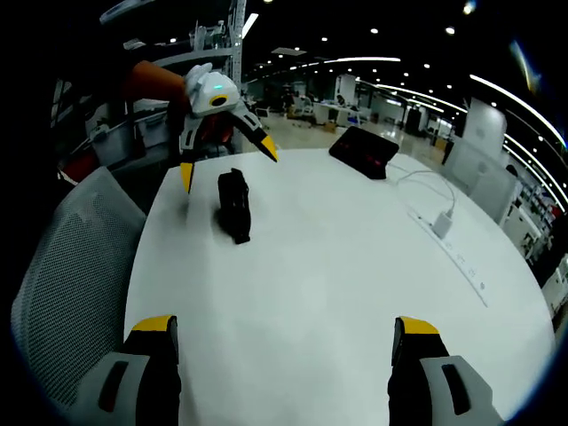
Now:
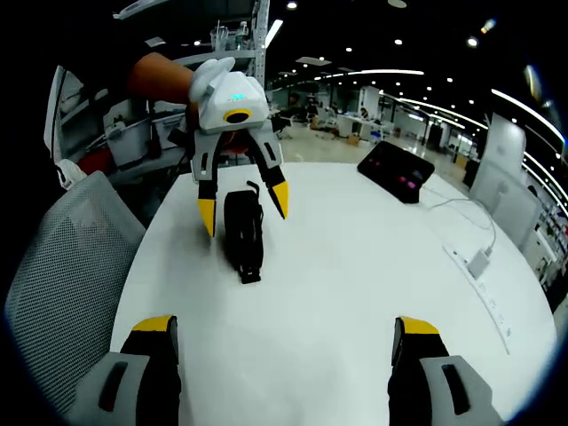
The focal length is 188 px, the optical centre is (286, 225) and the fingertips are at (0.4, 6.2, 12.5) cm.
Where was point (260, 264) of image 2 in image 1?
[249, 228]
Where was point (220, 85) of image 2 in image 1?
[206, 82]
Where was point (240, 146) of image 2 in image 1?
[223, 134]
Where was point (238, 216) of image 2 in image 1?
[230, 191]
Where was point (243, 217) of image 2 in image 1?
[234, 191]
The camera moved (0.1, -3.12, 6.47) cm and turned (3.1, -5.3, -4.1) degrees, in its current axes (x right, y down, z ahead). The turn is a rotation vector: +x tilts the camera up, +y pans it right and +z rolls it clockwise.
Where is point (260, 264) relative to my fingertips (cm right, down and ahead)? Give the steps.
Same point in image 1: (249, 228)
Lens distortion: small
Corrected for the turn = (249, 228) rotated by (-3.1, 5.3, 4.1) degrees = (266, 236)
Parallax in y = 236 - 264 = -28 px
Pixels from centre = 236 - 225 = 11 px
Depth = (focal length · move down - pixels from centre · move ahead) / parallax = (188 · (-3.12) - 11 · 6.47) / (-28) = (-586.56 - 71.17) / (-28) = -657.73 / (-28) = 23.5 cm
Right of the camera = (x - centre x) · depth / focal length = (260 - 286) · 23.5 / 188 = -3.2 cm
Down from the camera = (y - centre y) · depth / focal length = (264 - 225) · 23.5 / 188 = 4.9 cm
Offset = (right, down, depth) - fingertips = (-3.2, 4.9, 23.5) - (0.4, 6.2, 12.5) = (-3.6, -1.3, 11.0) cm
Is that point where the fingertips would close? no
